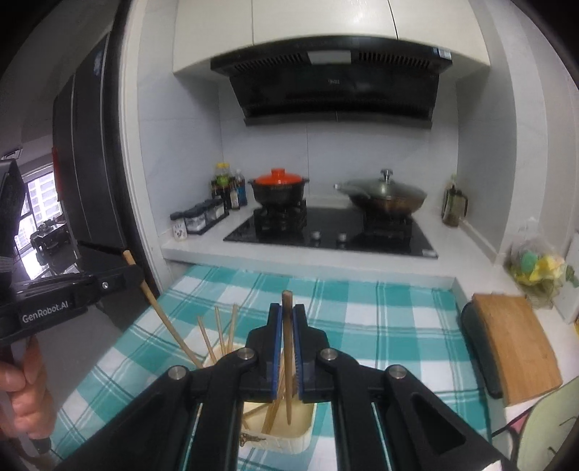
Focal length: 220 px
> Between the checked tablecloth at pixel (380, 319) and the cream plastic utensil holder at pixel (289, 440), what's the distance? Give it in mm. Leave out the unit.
380
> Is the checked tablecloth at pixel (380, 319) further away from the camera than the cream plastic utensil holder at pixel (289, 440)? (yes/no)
yes
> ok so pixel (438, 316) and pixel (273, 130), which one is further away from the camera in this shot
pixel (273, 130)
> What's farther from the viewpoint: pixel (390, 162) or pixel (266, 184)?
pixel (390, 162)
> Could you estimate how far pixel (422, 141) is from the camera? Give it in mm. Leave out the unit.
825
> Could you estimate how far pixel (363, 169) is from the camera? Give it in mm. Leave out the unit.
986
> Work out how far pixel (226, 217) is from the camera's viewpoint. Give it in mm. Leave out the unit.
1028
